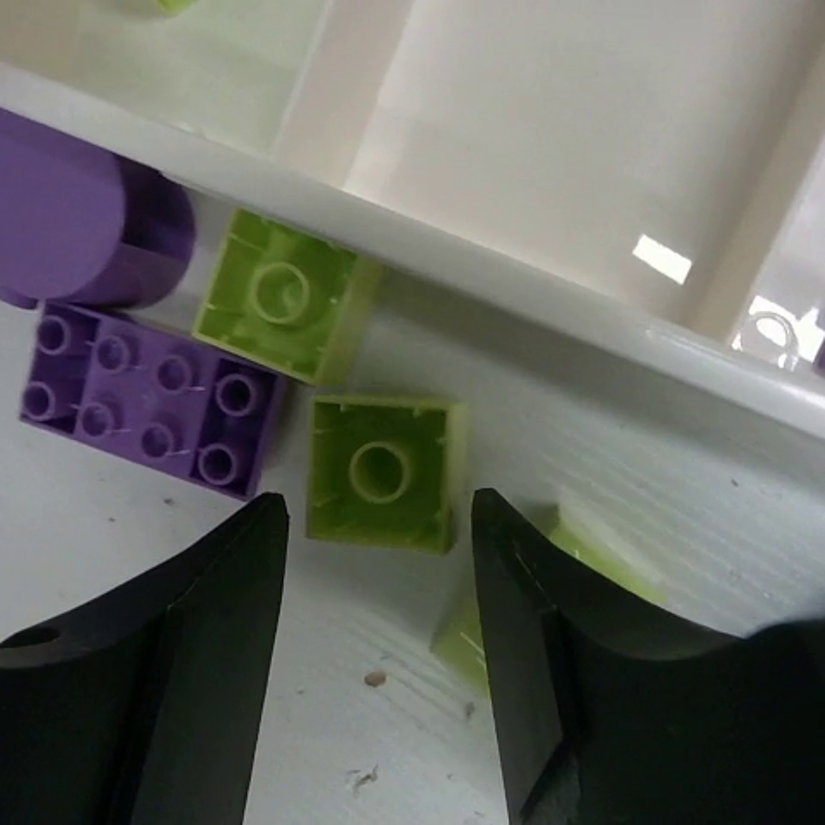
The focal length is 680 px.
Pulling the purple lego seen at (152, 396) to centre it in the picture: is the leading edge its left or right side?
right
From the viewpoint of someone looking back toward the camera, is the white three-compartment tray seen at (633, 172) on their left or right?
left
